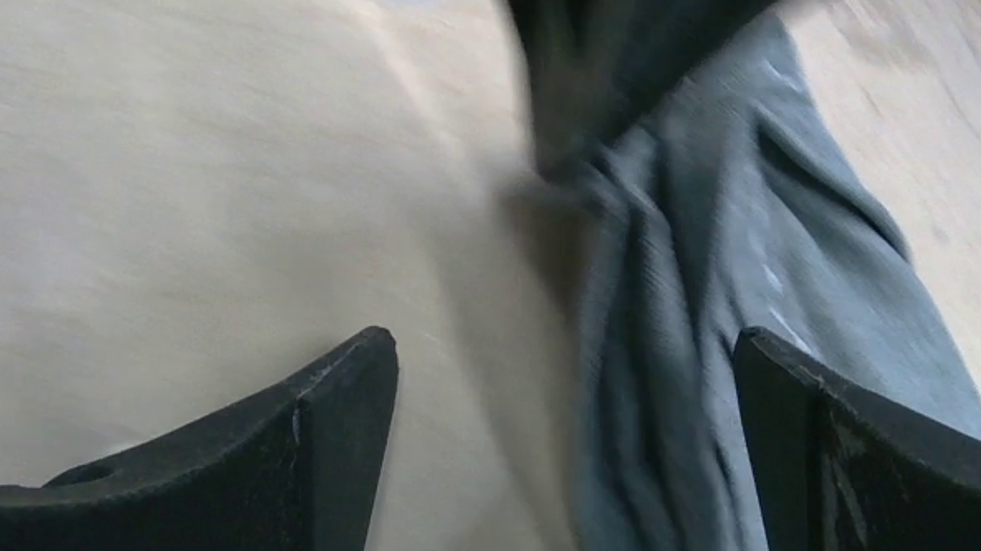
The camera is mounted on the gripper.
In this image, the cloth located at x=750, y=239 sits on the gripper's right.
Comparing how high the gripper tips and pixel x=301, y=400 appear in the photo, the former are higher.
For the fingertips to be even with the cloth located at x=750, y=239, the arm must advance 5.8 centimeters.
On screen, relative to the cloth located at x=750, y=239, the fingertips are lower.
